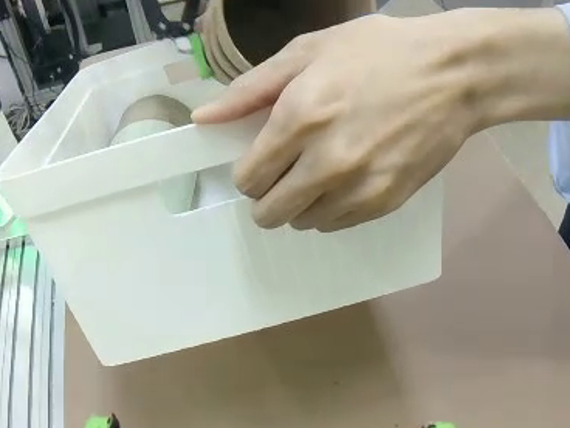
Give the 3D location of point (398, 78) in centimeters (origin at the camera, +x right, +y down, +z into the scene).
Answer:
(5.3, -6.2, 24.7)

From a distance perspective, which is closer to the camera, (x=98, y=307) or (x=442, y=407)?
(x=98, y=307)

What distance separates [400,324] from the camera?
22.30 inches

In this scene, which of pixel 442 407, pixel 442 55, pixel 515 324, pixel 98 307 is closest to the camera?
pixel 442 55

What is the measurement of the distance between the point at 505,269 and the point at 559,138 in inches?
7.96

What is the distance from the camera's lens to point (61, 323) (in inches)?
29.43

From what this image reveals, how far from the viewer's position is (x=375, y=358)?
1.771 ft

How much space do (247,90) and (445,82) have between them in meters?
0.10

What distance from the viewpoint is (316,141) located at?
0.831ft

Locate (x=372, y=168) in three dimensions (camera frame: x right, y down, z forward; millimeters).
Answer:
(40, -21, 253)

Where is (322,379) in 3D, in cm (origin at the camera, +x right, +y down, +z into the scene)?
(3.9, 16.2, 52.8)

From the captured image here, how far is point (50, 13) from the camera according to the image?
2.47 meters

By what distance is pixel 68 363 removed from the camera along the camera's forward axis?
1.814 feet

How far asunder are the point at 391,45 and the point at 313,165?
0.225 ft

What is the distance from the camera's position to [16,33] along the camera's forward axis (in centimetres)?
229.9

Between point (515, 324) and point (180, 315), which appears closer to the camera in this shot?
point (180, 315)

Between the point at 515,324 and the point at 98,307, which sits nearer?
the point at 98,307

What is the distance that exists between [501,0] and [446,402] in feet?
10.48

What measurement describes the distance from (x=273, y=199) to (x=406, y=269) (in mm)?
179

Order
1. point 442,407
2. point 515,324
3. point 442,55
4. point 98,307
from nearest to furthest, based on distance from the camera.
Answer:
point 442,55, point 98,307, point 442,407, point 515,324

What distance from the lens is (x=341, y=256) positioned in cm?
39.1

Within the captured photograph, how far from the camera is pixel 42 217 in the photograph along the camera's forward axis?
32.9 centimetres

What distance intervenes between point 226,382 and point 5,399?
0.36m
